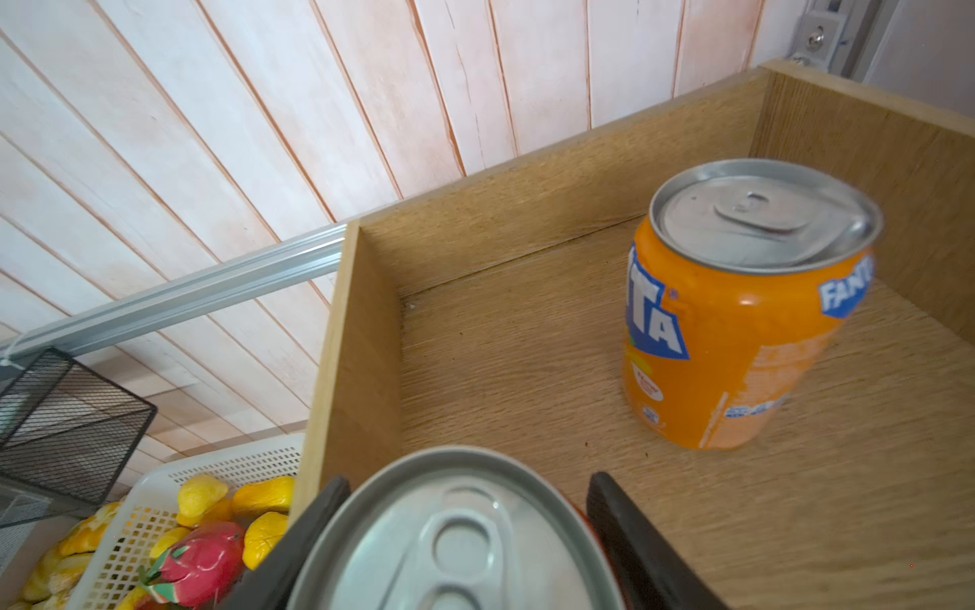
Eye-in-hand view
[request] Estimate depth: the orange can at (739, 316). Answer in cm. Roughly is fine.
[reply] About 10 cm
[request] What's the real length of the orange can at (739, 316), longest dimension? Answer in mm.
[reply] About 117 mm
